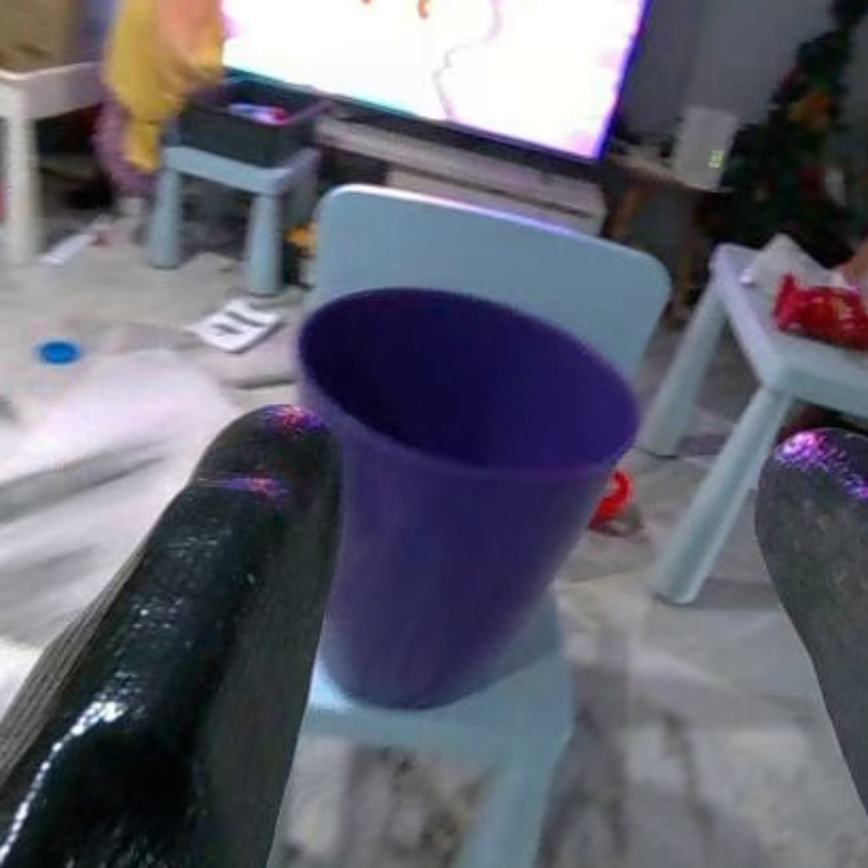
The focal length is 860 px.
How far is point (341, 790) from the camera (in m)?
0.96
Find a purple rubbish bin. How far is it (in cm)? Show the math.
Position in the image: (483, 428)
Edge pixels: (460, 294), (490, 665)
Apparent size = sqrt((490 - 460)**2 + (665 - 294)**2) = 372 px
Physical size ~ 33.2 cm
Depth = focal length * physical size / apparent size = 860 * 33.2 / 372 = 76.8 cm
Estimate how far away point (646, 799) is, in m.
1.05
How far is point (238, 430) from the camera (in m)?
0.09
